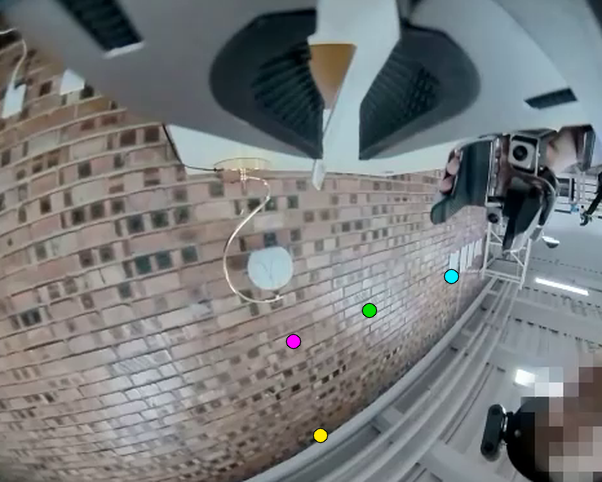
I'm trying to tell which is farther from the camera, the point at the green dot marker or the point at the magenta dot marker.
the point at the green dot marker
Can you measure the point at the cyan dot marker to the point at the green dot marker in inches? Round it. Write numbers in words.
forty-five inches
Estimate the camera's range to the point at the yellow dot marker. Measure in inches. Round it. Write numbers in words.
thirty-seven inches
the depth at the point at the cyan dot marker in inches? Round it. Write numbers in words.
fifty-eight inches
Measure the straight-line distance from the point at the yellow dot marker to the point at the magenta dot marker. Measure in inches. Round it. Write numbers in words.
thirty-five inches
